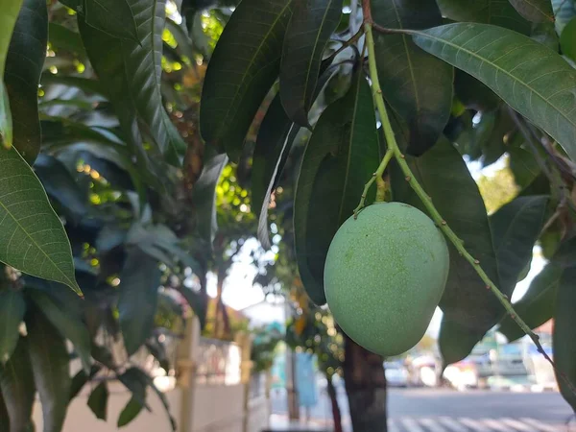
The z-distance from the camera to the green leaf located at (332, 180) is 0.64 m.
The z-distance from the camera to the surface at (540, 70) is 0.53 m.
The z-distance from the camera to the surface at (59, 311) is 0.82 m.
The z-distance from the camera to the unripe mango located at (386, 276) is 0.49 m.
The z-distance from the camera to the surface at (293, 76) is 0.62 m.
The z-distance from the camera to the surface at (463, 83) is 0.74 m.
